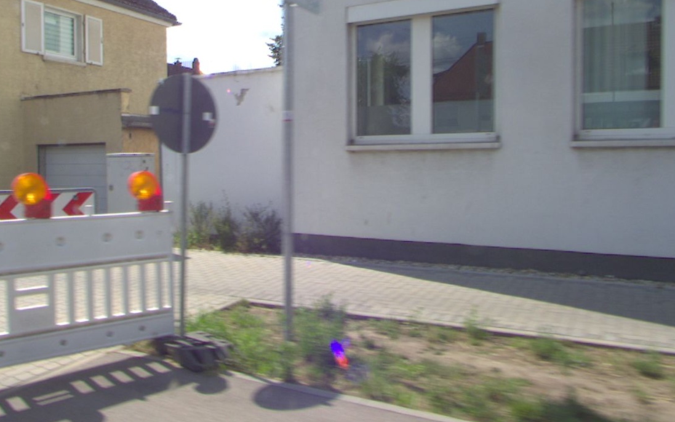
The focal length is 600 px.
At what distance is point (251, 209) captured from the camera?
9.74 metres

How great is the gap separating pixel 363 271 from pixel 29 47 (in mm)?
11833

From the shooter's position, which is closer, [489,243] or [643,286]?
[643,286]

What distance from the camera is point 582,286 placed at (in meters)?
6.78

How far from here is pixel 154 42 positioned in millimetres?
19022

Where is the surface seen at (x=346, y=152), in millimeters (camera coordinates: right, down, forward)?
(102, -777, 8296)

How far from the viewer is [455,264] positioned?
7.79m

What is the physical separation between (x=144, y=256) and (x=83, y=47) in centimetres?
1405

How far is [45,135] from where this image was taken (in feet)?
46.8

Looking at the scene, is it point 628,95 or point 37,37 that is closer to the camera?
point 628,95

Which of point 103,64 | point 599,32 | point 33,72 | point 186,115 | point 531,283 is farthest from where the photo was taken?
point 103,64

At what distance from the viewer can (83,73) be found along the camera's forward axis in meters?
16.3

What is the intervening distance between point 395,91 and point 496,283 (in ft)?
18.2

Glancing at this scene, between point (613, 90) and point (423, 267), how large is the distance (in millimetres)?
2969

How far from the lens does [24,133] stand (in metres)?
14.5

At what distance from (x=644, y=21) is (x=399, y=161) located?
10.3ft

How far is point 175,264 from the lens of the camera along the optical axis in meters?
4.47

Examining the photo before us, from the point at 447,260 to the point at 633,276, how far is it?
6.50 ft

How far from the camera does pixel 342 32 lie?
8205 millimetres

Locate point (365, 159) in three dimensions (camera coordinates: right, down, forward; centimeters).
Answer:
(35, -67, 820)

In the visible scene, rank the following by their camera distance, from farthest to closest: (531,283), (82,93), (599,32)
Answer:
(82,93) > (599,32) > (531,283)

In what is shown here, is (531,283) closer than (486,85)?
Yes

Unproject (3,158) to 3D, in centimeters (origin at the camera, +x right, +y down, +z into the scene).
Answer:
(-829, -123, 1407)
